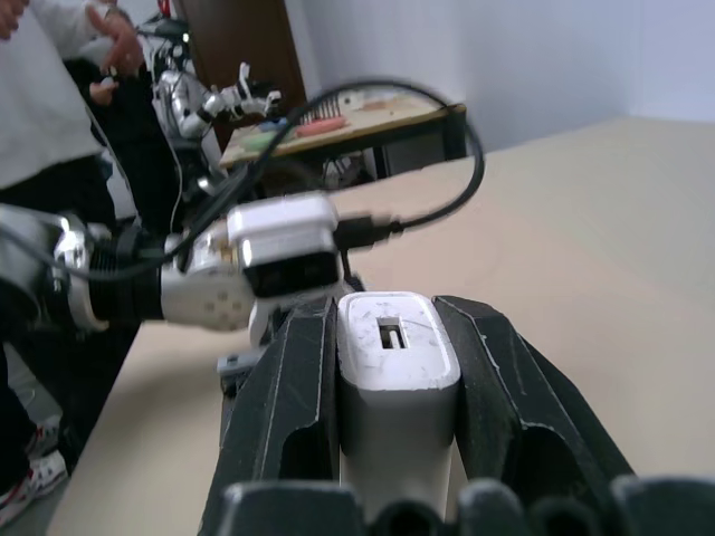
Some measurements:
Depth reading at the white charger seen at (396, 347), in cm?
8.4 cm
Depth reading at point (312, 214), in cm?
18.1 cm
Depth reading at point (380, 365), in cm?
7.8 cm
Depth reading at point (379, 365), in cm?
7.8 cm
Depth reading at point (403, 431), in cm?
7.7 cm
